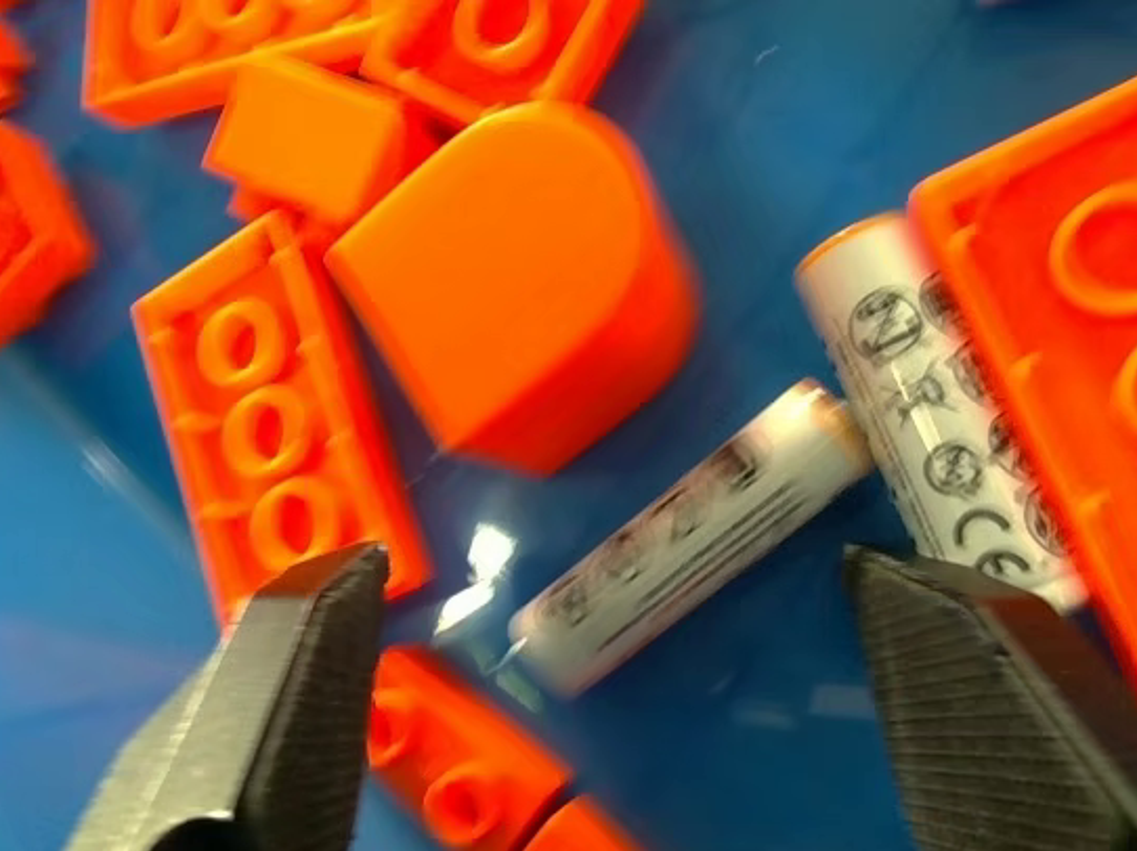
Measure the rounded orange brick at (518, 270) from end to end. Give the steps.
True span ≈ 4.1 cm
Endpoints: (439, 154), (622, 420)
Apparent span = sqrt((622 - 439)^2 + (420 - 154)^2) = 323 px
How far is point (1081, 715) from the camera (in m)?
0.063
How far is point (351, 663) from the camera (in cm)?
8.4
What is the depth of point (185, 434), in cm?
12.5
